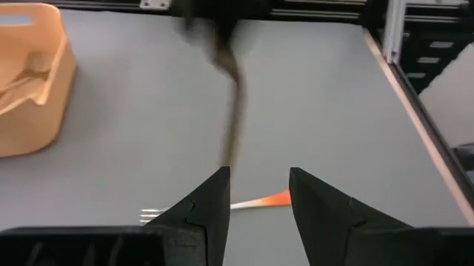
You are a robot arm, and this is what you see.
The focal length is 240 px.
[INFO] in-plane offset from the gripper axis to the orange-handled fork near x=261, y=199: 0.013 metres to the right, 0.099 metres down
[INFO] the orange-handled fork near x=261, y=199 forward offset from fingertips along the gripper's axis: 0.123 metres
